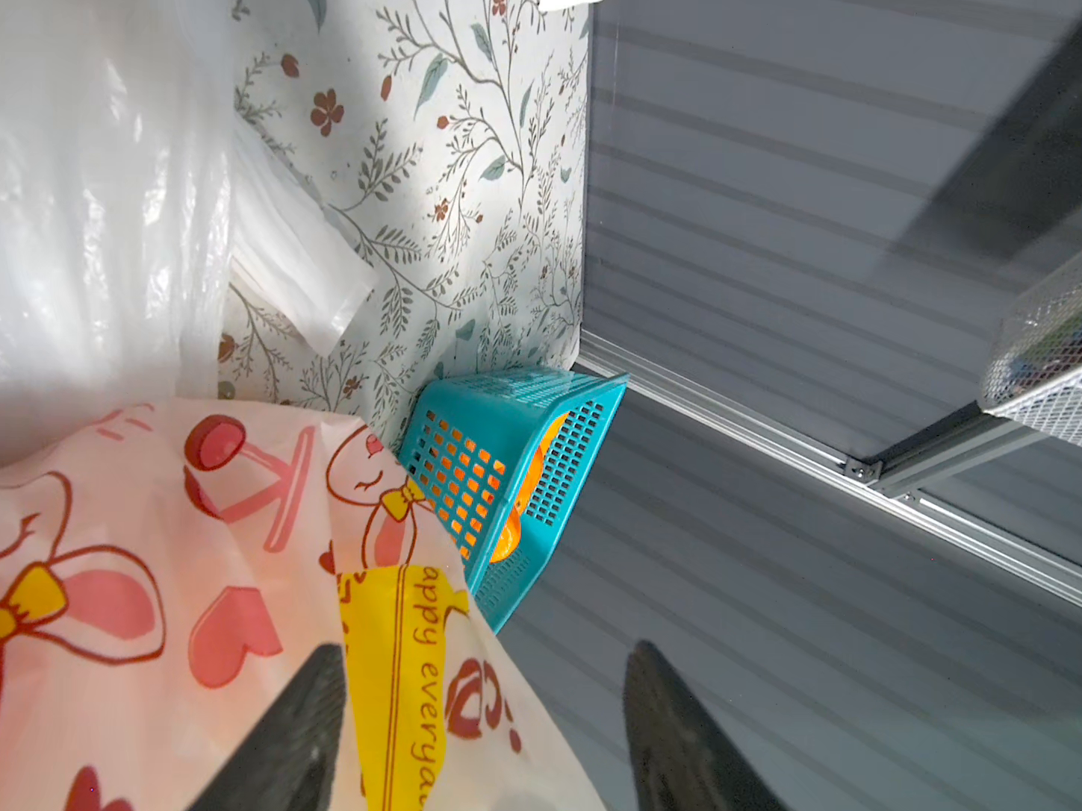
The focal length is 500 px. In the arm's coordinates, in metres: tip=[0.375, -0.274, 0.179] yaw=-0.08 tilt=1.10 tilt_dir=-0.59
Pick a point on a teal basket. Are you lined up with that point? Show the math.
Teal basket: at (480, 421)
Going straight down, the gripper lands at: (29, 354)
Error right in the image ≈ 0.145 m
Error up in the image ≈ -0.175 m
Image right, in the arm's axes = (cos(yaw), sin(yaw)) = (cos(-0.08), sin(-0.08)) = (0.997, -0.080)
Image up, in the arm's axes = (-sin(yaw), cos(yaw)) = (0.080, 0.997)
Move = error right × image right + error up × image up = 0.145 × (0.997, -0.080) + (-0.175) × (0.080, 0.997) = (0.131, -0.186) m
Goal = tip + move = (0.375, -0.274) + (0.131, -0.186) = (0.506, -0.460) m
Length of the move = √(0.131² + (-0.186)²) = 0.228 m
Lined up (within 0.02 m)? 0.228 ≥ 0.02, so no
